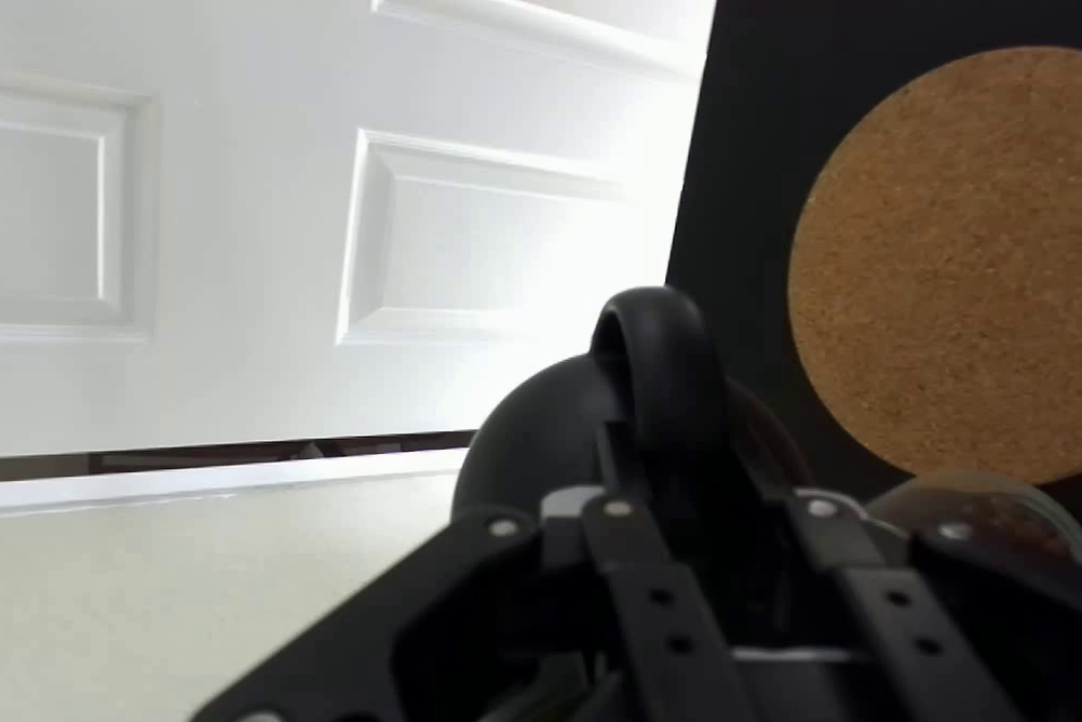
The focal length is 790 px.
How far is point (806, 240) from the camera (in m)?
0.415
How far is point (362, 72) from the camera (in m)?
0.785
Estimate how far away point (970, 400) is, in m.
0.348
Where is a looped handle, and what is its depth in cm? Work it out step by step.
Pixel: (649, 331)
Edge pixels: (631, 392), (715, 348)
Size in the image = √((715 - 631)² + (392 - 348)²) = 95 px
Physical size ≈ 2.0 cm
Distance = focal length × physical size / size in the image = 790 × 2.0 / 95 = 16.6 cm
